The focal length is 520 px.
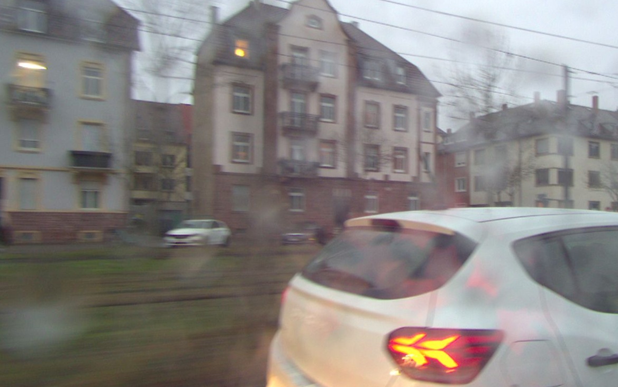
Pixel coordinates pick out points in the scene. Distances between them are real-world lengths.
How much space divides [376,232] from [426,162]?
44183mm

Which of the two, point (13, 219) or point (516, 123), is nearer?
point (516, 123)

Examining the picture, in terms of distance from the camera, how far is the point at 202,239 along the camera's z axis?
87.0 feet

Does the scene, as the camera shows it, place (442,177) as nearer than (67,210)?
No

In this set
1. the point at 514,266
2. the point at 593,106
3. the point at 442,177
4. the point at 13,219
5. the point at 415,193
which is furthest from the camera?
the point at 442,177

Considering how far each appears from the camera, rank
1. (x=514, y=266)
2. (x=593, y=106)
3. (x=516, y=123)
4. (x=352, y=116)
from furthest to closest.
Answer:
(x=593, y=106)
(x=352, y=116)
(x=516, y=123)
(x=514, y=266)

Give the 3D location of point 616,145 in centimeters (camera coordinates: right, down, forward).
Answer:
(3499, -529, 5559)

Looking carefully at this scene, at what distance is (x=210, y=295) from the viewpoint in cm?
888

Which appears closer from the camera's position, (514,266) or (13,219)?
(514,266)

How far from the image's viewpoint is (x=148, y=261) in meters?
14.7

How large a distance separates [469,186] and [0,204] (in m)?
47.7

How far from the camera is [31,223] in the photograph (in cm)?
3333

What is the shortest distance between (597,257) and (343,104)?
131 ft

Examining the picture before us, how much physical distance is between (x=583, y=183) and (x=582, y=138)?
4614 mm

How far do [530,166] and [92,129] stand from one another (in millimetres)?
41569

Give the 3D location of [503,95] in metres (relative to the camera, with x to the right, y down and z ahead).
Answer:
(8.21, -3.97, 21.17)

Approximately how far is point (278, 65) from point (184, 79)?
11217 mm

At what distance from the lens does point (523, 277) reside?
7.33ft

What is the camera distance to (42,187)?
110 ft

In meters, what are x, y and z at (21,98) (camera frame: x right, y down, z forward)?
(-16.85, -5.40, 33.64)

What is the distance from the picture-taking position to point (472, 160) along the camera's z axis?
203 feet

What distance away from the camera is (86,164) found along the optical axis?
33561mm

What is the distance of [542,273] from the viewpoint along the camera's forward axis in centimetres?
222
